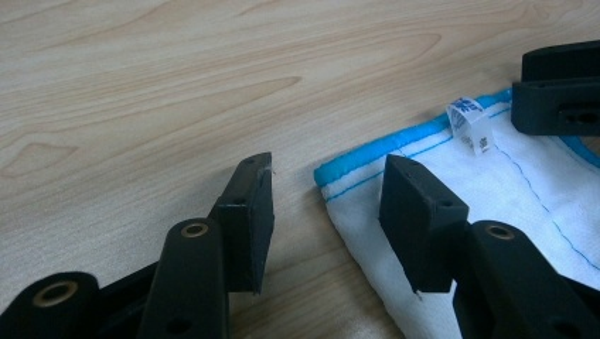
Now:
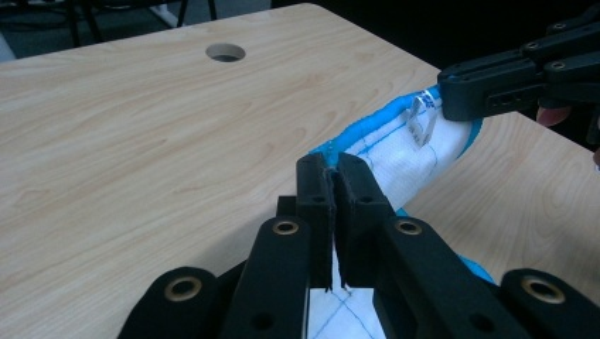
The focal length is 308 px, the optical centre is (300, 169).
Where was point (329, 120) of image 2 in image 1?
hidden
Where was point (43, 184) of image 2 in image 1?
[65, 131]
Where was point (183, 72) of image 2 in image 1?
out of view
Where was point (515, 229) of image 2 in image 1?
out of view
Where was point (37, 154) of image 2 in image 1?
[63, 60]
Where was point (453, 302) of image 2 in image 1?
on the gripper
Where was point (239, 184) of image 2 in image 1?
hidden
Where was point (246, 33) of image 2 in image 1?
out of view
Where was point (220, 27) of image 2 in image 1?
out of view
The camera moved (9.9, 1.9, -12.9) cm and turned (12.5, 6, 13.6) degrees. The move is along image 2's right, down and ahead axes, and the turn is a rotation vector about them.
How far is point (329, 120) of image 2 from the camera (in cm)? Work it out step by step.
Same point in image 1: hidden, so can't triangulate
Depth: about 33.0 cm
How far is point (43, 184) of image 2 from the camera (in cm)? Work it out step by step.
Same point in image 1: (65, 131)
Lens distortion: small
With the camera's turn undone = (65, 131) rotated by (-12.5, -6, -13.6) degrees = (10, 264)
Parallax in y = 264 - 184 = 80 px
Pixels from centre = 264 - 169 = 95 px
Depth = (focal length * move down - pixels from centre * move ahead) / parallax = (308 * 1.9 - 95 * (-12.9)) / 80 = (585.2 - (-1225.5)) / 80 = 1810.7 / 80 = 22.6 cm
